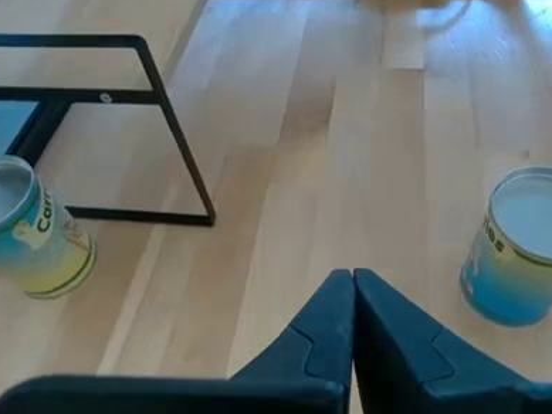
the surface at column 40, row 301 z distance from camera:
380mm
distance between the surface at column 383, row 44 and the surface at column 40, row 301:
433mm
the surface at column 403, row 82 ↔ the surface at column 65, row 182 distance:
356mm
the surface at column 383, row 44 depth beyond the surface at column 190, row 193:
94mm
depth gap the surface at column 41, row 168 vs the surface at column 437, row 271:
122mm
camera-to-surface at column 65, row 182 distance:
457mm
the surface at column 437, row 271 to the surface at column 41, row 168 dist:
389mm
